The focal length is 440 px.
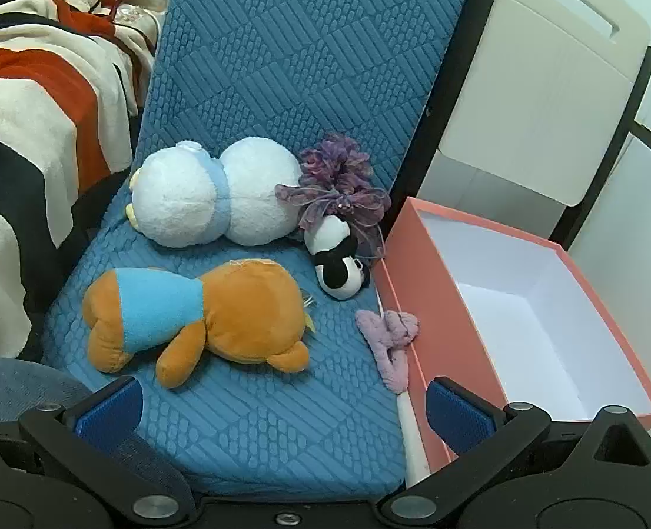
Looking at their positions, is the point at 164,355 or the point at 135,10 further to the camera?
the point at 135,10

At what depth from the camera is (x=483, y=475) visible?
6.9cm

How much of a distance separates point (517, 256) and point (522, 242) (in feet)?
0.09

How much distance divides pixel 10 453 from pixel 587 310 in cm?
67.9

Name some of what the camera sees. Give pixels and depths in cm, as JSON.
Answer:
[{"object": "panda toy", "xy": [339, 256], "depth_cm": 54.6}, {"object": "white doll", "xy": [213, 191], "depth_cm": 48.8}, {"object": "brown plush bear", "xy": [201, 315], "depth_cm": 38.5}, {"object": "purple ribbon flower", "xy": [336, 179], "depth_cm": 57.5}, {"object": "blue chair cushion", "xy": [266, 421], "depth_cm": 38.2}]

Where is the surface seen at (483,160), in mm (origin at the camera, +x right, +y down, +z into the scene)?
(222, -144, 584)

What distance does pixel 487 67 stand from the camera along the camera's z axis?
1.657 feet

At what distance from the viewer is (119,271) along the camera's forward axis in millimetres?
366

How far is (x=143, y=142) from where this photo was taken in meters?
0.56

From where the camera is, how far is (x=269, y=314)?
39.3 centimetres

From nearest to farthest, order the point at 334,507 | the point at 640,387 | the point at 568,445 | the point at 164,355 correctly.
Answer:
the point at 334,507 → the point at 568,445 → the point at 164,355 → the point at 640,387

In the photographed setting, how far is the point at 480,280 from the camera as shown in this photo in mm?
687

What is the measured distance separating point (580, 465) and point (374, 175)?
569mm

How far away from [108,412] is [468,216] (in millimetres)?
578

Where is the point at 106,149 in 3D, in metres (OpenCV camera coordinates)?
(-0.304, -0.164, 0.557)

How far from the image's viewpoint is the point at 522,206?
0.69 meters

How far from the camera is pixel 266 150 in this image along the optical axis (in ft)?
1.76

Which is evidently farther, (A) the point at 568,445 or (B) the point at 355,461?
(B) the point at 355,461
